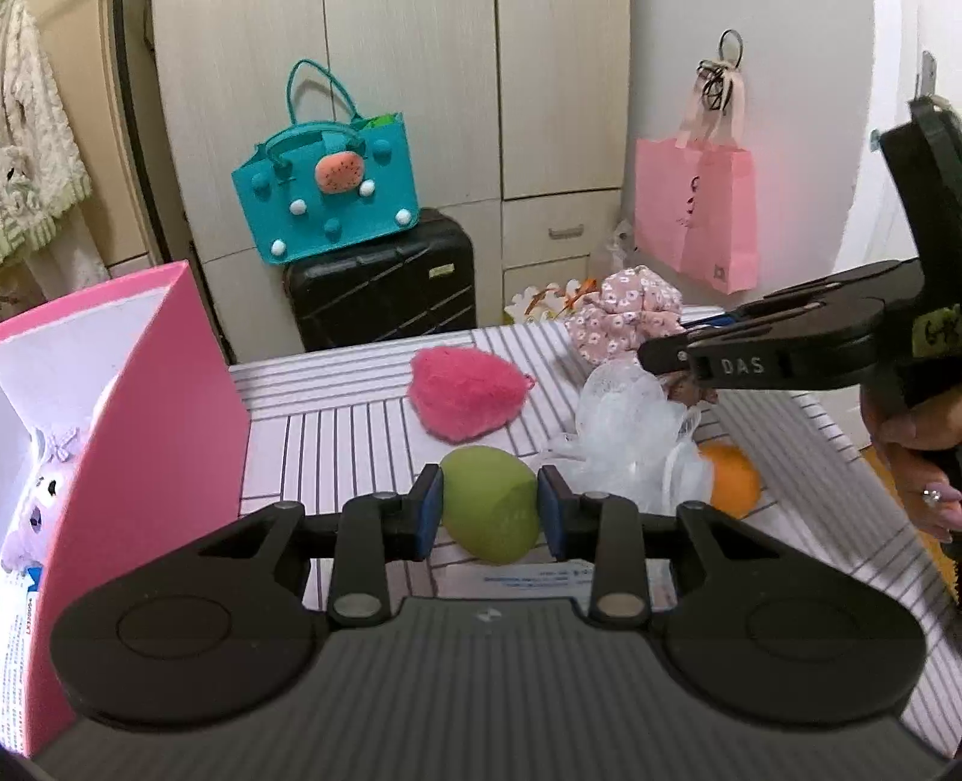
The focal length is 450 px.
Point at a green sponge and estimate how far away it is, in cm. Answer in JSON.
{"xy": [490, 511], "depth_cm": 14.2}
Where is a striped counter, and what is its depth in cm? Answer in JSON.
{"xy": [337, 433], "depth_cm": 24.5}
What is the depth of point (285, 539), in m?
0.08
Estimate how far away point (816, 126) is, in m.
0.48
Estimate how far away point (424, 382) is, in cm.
23.7
